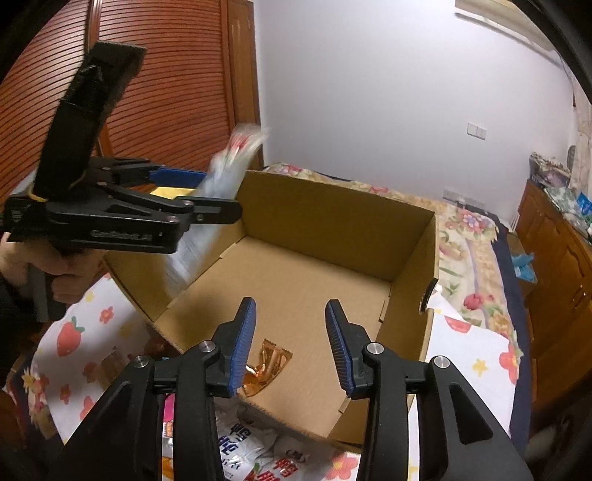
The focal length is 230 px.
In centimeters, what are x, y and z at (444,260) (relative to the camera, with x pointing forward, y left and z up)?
(72.3, -59.0, -5.9)

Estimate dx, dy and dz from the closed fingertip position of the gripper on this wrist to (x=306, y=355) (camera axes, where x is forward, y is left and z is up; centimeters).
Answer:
(10.0, -1.7, -8.5)

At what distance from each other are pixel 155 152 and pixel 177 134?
5.23 inches

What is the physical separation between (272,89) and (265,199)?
200.1 centimetres

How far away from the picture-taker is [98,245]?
8.5 cm

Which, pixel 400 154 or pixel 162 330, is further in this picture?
pixel 400 154

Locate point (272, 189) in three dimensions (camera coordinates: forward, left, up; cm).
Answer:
(32.0, 2.5, 7.9)

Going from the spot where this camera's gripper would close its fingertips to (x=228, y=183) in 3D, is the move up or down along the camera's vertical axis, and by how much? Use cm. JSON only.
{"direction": "up", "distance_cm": 8.2}

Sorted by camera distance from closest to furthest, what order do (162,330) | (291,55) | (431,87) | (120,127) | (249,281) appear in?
(162,330) → (249,281) → (120,127) → (431,87) → (291,55)

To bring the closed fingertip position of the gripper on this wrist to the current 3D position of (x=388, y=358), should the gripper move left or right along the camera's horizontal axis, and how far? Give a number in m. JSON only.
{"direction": "right", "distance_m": 0.035}

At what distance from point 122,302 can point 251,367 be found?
247 mm

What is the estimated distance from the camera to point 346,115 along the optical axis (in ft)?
5.355

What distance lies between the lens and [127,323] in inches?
10.28

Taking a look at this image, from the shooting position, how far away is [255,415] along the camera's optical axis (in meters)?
0.178

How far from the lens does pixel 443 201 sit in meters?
1.618

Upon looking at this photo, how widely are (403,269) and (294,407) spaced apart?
0.696ft

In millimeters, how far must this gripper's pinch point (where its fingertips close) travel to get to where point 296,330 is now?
142

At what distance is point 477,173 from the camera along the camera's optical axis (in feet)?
4.279

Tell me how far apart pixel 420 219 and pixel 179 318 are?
0.326 meters

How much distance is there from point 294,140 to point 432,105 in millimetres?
1300

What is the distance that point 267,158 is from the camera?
2290 millimetres

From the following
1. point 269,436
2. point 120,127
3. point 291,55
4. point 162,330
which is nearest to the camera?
point 269,436

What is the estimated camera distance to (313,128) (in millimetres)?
1848

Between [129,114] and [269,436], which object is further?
[129,114]

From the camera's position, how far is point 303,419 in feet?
0.564

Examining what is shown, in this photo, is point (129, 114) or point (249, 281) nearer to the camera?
point (249, 281)

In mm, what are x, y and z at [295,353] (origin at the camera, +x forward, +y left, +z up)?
(232, -7, -120)
